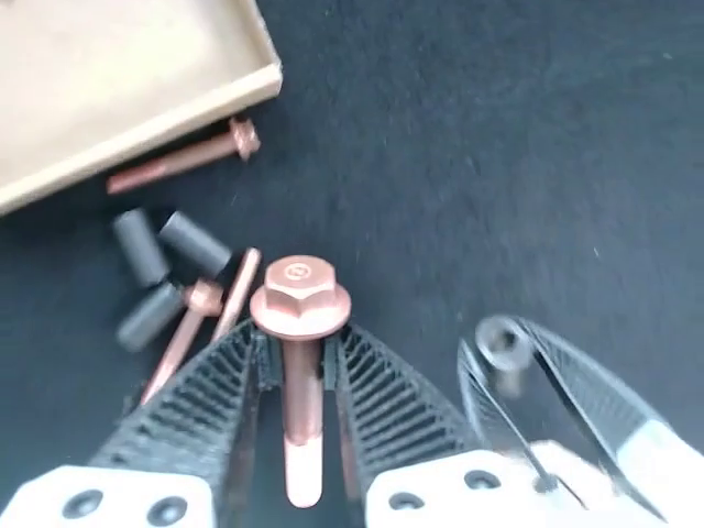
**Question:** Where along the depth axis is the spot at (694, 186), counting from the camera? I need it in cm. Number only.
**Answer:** 29

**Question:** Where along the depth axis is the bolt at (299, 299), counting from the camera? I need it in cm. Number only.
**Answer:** 12

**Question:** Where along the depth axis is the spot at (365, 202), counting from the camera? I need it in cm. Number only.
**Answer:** 27

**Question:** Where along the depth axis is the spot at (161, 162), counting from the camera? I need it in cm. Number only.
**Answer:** 24

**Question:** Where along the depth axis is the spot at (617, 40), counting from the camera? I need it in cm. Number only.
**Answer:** 28

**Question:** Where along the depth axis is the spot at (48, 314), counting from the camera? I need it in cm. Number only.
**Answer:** 25

